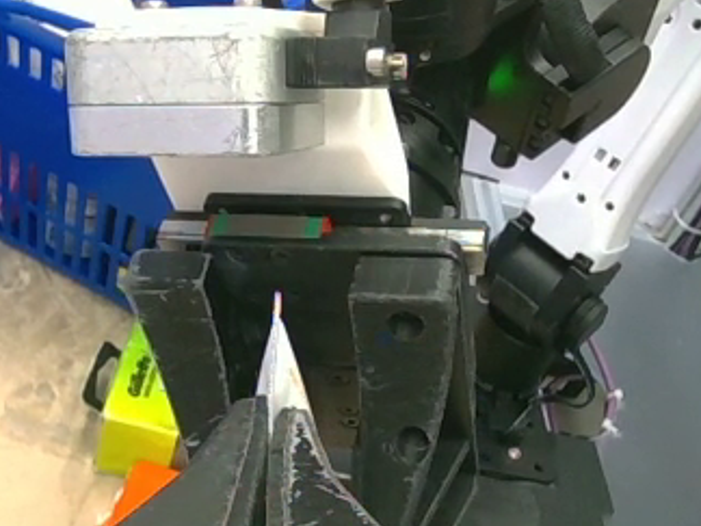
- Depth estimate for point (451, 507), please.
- 0.247 m
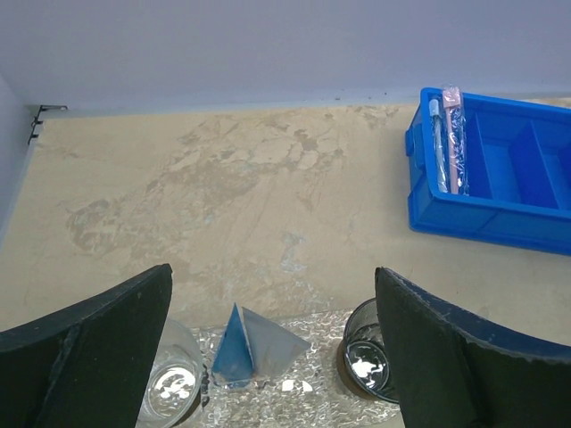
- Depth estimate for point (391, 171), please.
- 0.519 m
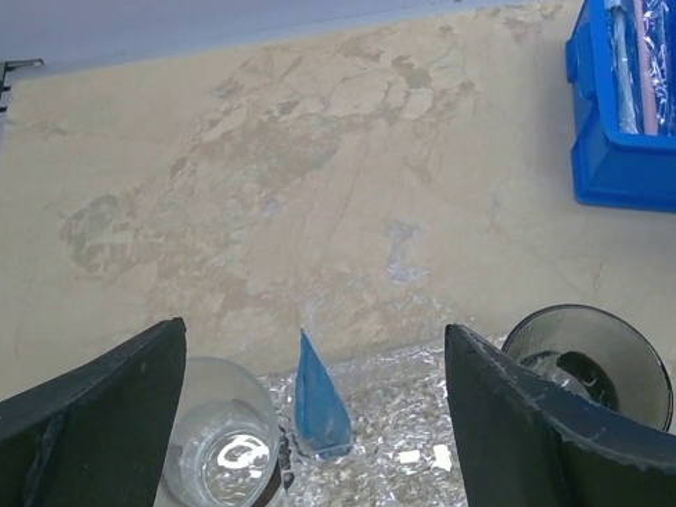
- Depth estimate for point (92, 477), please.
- 0.093 m
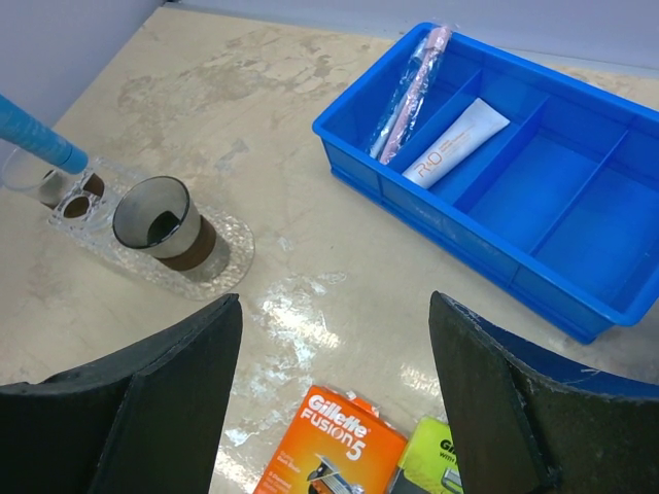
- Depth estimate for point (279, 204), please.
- 0.506 m
